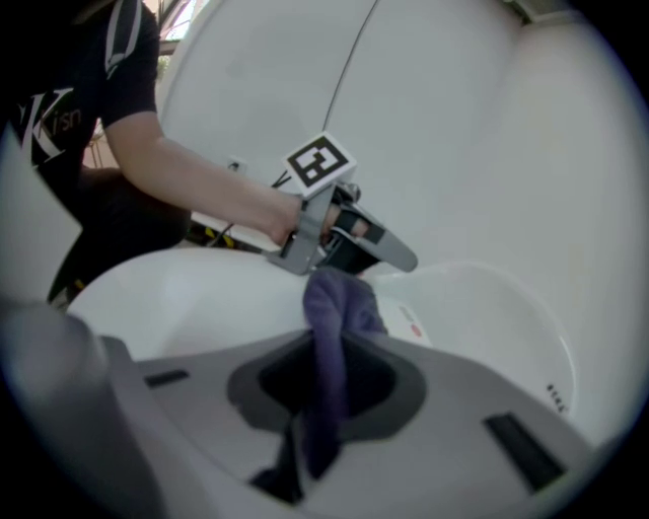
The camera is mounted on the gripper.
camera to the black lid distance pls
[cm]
Not in view
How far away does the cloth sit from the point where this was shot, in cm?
Roughly 10.9 cm
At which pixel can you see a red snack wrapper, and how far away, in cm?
Not in frame
